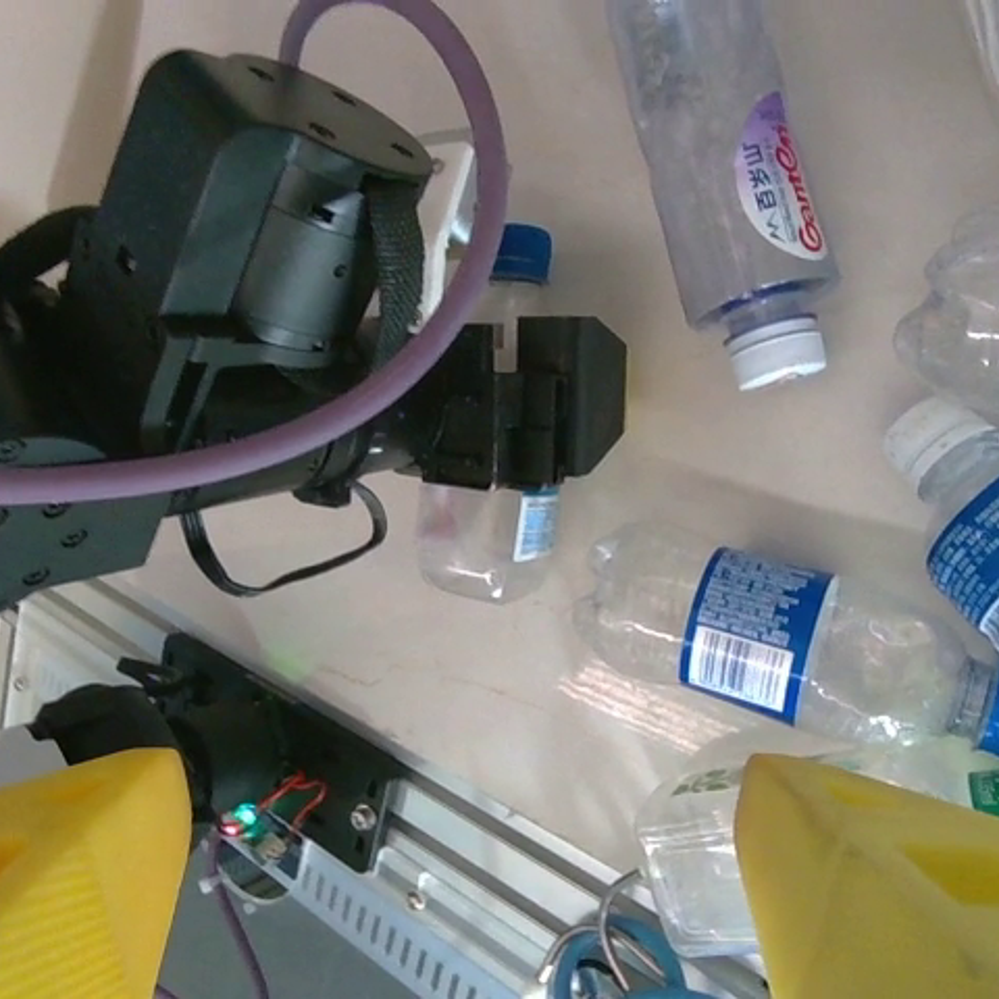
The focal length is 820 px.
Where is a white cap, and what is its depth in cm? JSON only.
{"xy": [777, 352], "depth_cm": 28.7}
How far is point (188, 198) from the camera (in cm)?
17.6
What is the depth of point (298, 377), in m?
0.23
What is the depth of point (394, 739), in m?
0.44
